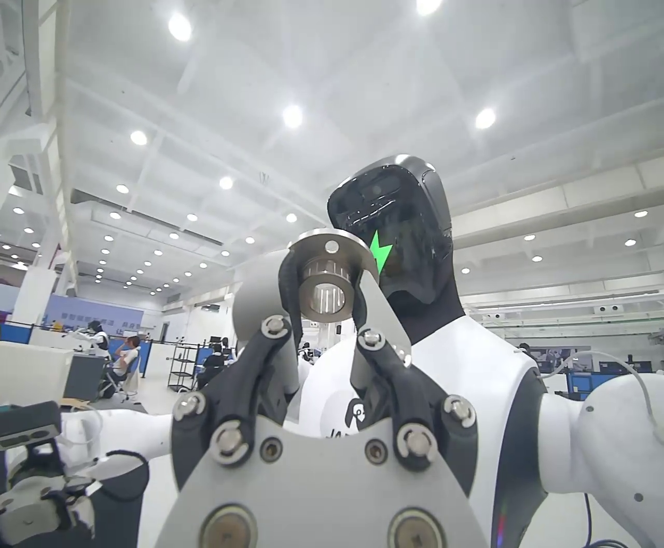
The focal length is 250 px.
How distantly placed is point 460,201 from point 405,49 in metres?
3.032

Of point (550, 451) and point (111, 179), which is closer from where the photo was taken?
point (550, 451)

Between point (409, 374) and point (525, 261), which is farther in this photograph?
point (525, 261)

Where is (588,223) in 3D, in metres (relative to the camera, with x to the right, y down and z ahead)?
(5.002, -1.014, 4.335)

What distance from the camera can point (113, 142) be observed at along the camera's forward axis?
14.389ft

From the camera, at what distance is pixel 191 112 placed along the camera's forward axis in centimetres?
395.2

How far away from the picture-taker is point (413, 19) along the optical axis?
2576 millimetres

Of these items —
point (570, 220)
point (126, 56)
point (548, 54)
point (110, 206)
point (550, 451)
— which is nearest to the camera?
point (550, 451)

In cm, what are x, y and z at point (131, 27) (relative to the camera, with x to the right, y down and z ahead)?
(-248.0, -322.2, 282.7)

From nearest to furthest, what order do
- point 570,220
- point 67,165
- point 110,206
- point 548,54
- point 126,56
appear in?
point 548,54, point 126,56, point 570,220, point 67,165, point 110,206

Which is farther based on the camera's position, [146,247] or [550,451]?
[146,247]

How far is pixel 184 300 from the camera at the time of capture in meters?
7.124

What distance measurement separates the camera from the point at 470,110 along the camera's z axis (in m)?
3.354

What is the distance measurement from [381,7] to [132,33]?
3176 mm

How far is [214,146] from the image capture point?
4.354 metres

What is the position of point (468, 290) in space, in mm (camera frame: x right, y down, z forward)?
(3998, 368, 6772)

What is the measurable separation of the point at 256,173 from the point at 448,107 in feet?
11.306

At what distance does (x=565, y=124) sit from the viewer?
10.377 ft

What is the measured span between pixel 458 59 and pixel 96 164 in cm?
671.3

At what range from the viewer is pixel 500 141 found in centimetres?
366.3

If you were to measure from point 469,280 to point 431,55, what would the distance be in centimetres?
541.4

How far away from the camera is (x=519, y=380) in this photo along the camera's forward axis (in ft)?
0.782

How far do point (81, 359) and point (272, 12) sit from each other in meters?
4.563
